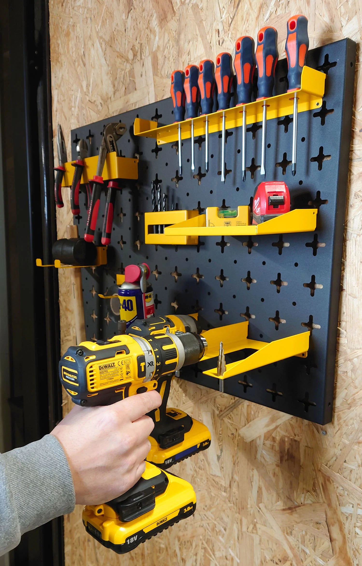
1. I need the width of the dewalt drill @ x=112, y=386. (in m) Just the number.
0.154
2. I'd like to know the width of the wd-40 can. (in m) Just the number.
0.052
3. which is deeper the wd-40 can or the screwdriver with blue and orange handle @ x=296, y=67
wd-40 can
